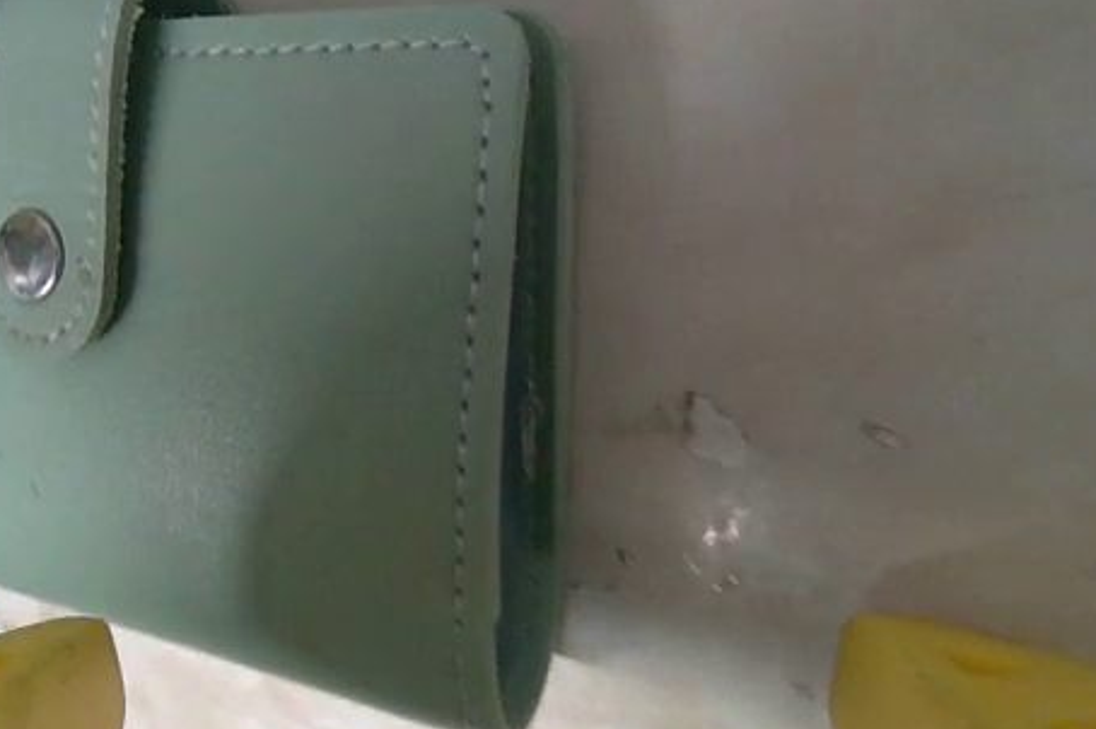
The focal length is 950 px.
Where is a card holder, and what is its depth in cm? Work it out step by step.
Position in the image: (254, 416)
Edges: (133, 629), (257, 14)
Apparent size = √((257 - 133)² + (629 - 14)²) = 627 px
Actual size ≈ 7.1 cm
Distance = focal length × actual size / apparent size = 950 × 7.1 / 627 = 10.8 cm
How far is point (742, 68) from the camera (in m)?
0.089
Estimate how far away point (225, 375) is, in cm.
9.9
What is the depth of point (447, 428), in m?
0.089
